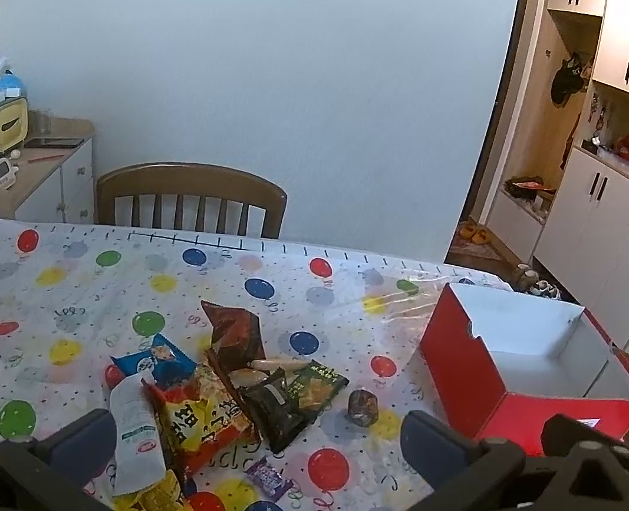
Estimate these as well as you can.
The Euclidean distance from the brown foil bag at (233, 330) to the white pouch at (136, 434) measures 17.1 cm.
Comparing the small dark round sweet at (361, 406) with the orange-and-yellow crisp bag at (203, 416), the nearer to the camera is the orange-and-yellow crisp bag.
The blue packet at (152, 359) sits 42.1 cm from the camera.
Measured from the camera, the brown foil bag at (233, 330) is 46.9 cm away.
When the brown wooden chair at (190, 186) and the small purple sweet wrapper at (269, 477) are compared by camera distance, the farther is the brown wooden chair.
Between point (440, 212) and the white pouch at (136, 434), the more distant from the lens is point (440, 212).
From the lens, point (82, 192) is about 111.5 cm away.
